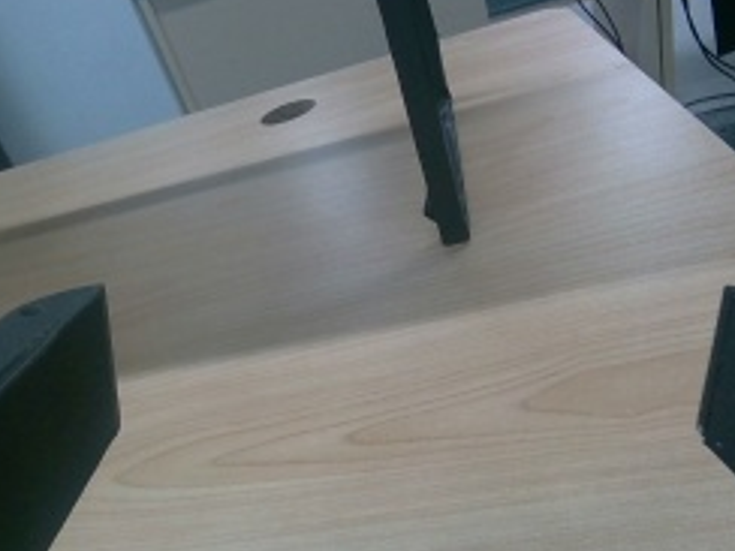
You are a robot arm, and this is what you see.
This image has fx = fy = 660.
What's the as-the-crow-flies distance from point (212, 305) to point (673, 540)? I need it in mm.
About 220 millimeters, straight-line.

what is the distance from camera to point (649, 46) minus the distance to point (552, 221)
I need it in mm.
By about 1423 millimeters.

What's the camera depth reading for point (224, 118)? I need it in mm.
I'd estimate 587 millimeters.

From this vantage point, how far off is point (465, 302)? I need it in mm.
Close to 258 millimeters.

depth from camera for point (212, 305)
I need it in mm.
The depth is 313 millimeters.

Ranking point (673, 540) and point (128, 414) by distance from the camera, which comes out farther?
I'd go with point (128, 414).

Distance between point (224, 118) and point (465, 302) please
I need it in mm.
Approximately 400 millimeters.

